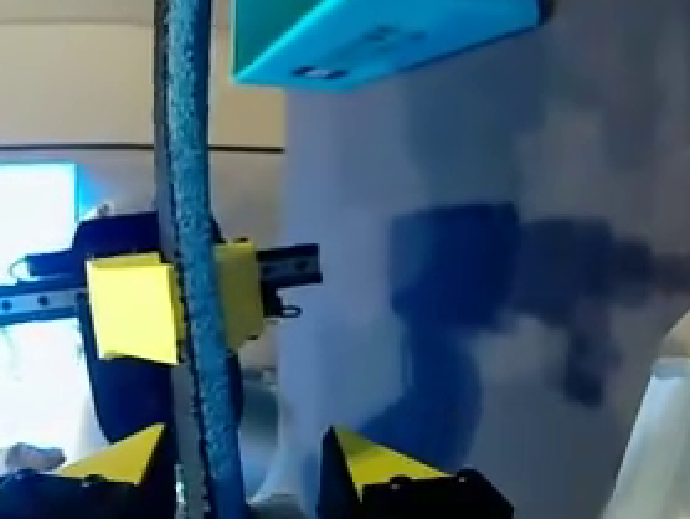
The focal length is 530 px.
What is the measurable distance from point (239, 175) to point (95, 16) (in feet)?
3.073

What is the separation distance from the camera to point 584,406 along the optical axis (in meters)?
0.316

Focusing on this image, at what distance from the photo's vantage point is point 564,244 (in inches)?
13.24

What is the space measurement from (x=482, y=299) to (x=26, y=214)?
1604 mm

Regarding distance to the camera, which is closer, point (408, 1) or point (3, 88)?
point (408, 1)

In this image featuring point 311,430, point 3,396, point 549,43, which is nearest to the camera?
point 549,43

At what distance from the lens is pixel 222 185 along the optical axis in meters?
1.849

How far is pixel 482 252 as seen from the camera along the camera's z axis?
1.375 feet

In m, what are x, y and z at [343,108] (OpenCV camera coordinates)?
(0.002, -0.192, 0.649)

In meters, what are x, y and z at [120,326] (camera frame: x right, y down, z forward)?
(-0.055, 0.017, 0.119)

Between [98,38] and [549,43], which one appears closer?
[549,43]

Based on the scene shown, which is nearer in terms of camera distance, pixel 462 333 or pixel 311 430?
pixel 462 333

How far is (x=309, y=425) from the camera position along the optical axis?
0.789 metres

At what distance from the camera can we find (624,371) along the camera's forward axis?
0.942ft

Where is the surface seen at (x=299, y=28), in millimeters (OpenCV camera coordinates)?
(-32, -183, 387)

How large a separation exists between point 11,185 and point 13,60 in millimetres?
565

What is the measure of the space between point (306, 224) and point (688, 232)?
1.970ft

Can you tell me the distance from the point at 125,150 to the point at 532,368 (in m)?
1.669

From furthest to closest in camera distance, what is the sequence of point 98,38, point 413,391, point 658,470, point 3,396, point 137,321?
point 98,38 → point 3,396 → point 413,391 → point 658,470 → point 137,321

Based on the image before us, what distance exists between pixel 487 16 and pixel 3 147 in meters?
1.725

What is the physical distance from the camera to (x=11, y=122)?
1.524 m

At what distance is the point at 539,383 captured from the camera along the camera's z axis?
0.356 metres

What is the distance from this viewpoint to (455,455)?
1.462ft
